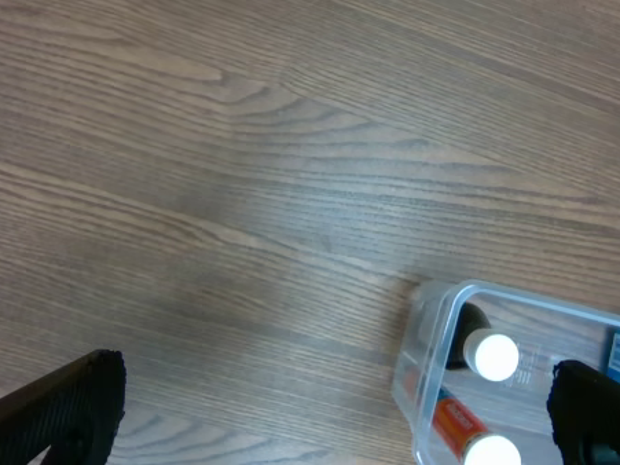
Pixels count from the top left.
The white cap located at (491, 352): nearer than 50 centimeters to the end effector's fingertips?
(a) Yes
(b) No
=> (a) Yes
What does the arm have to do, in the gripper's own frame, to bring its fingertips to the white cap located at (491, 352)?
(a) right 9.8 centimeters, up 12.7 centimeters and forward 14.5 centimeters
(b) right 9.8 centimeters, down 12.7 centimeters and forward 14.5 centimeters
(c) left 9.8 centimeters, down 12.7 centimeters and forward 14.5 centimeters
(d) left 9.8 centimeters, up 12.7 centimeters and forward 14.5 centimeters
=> (b) right 9.8 centimeters, down 12.7 centimeters and forward 14.5 centimeters
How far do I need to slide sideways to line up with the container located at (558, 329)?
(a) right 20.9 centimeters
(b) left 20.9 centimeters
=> (a) right 20.9 centimeters
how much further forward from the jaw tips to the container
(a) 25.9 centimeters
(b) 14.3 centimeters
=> (a) 25.9 centimeters
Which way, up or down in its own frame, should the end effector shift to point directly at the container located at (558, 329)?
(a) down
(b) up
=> (a) down
